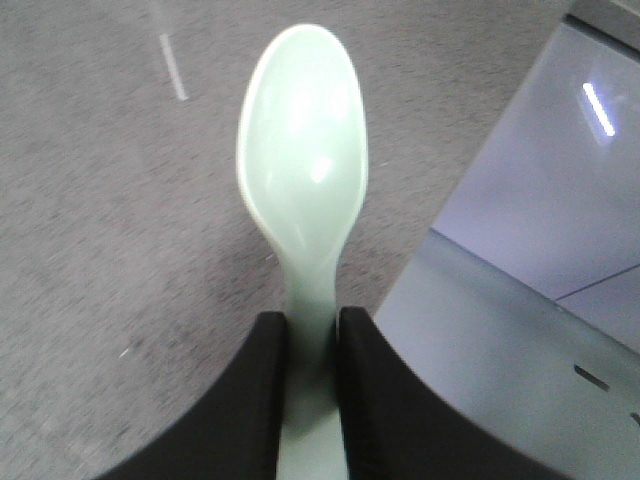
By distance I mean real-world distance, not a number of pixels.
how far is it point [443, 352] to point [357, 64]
approximately 889 mm
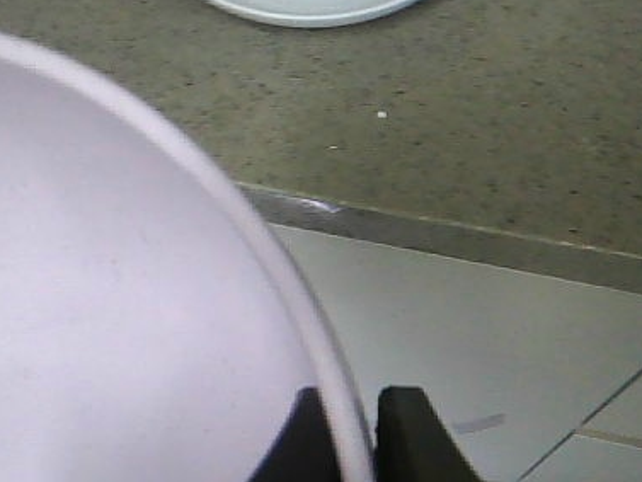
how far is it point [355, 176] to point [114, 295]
approximately 274 mm
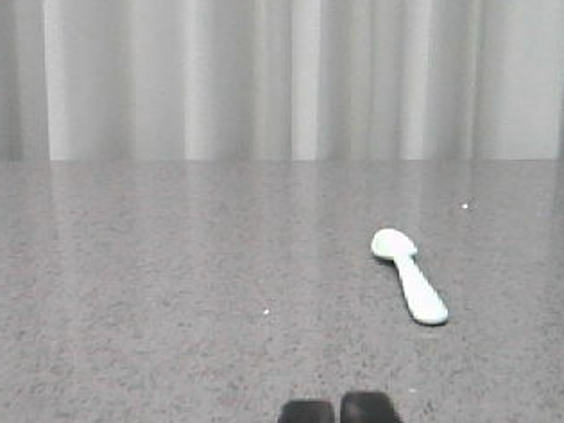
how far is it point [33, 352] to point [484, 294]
approximately 281 mm
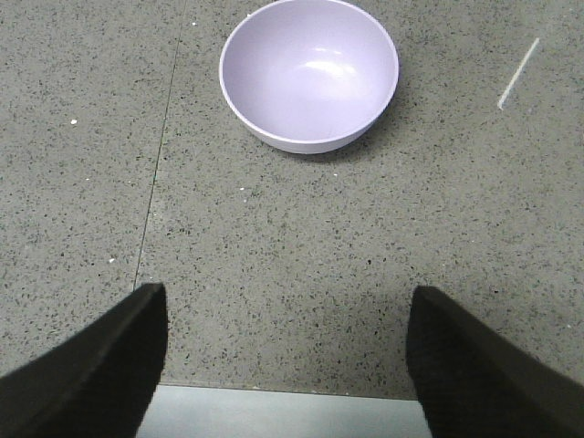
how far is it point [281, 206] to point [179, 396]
approximately 154 mm
